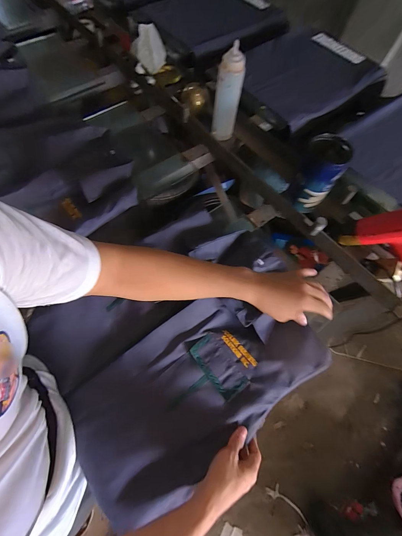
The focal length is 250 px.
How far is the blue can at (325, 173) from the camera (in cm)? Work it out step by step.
Edges: (337, 135), (299, 211)
Actual size ~ 22.9 cm
Size in the image = sqrt((337 - 299)**2 + (211 - 135)**2) = 85 px
Distance from the camera = focal length * actual size / size in the image = 250 * 22.9 / 85 = 67.4 cm
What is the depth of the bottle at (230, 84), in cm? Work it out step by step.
Edges: (235, 40), (223, 141)
Actual size ~ 31.3 cm
Size in the image = sqrt((235 - 223)**2 + (141 - 40)**2) = 102 px
Distance from the camera = focal length * actual size / size in the image = 250 * 31.3 / 102 = 76.7 cm
